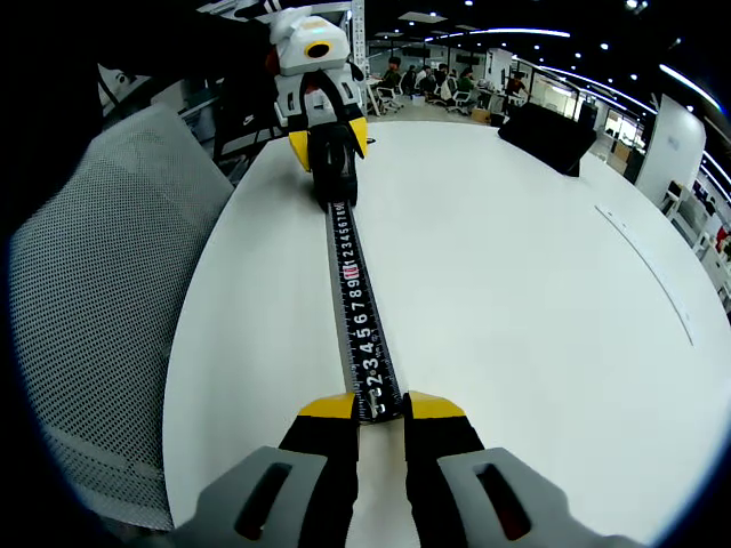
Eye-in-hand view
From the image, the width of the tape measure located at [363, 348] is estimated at 1.0 in.
